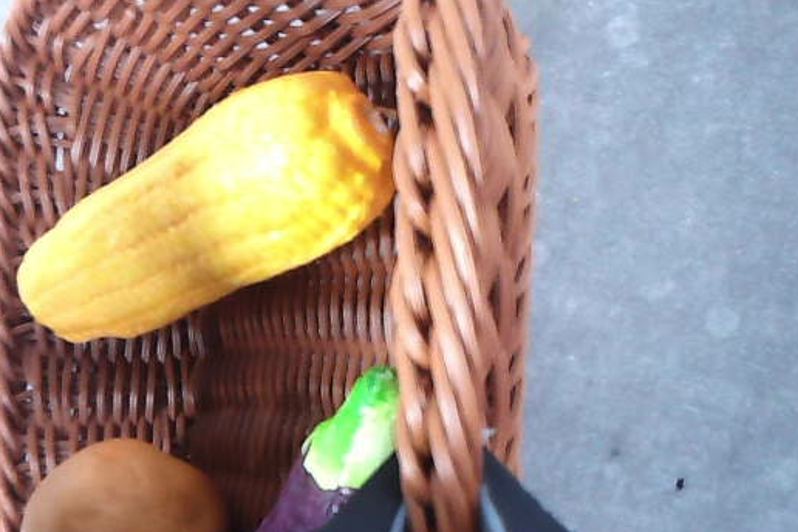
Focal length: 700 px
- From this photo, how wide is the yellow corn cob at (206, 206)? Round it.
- Approximately 4 cm.
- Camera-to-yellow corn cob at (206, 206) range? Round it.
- Approximately 17 cm.
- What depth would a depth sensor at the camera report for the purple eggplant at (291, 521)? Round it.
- Approximately 16 cm.
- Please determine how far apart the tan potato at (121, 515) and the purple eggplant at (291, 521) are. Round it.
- Approximately 5 cm.
